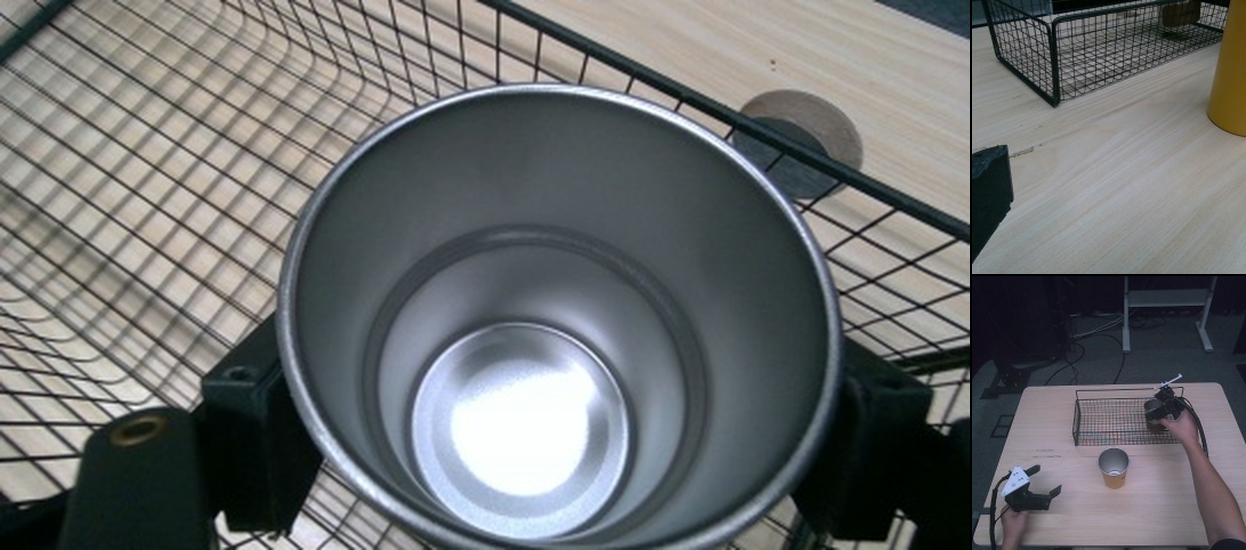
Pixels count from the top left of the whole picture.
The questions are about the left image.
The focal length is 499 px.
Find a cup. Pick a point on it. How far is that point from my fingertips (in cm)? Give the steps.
Where the fingertips would meet: at (524, 304), depth ≈ 11.2 cm
Cup: at (550, 344), depth ≈ 12.5 cm
Ahead = object depth − fingertip depth = 12.5 − 11.2 = 1.3 cm
Right of the fingertips ≈ 0.8 cm
Down from the fingertips ≈ 1.1 cm
Distance = √(ahead² + right² + down²) = √(1.3² + 0.8² + 1.1²) = 1.9 cm
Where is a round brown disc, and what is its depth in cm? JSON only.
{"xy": [809, 129], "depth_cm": 19.5}
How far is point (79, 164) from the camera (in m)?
0.200
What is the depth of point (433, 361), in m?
0.122
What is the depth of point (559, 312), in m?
0.121
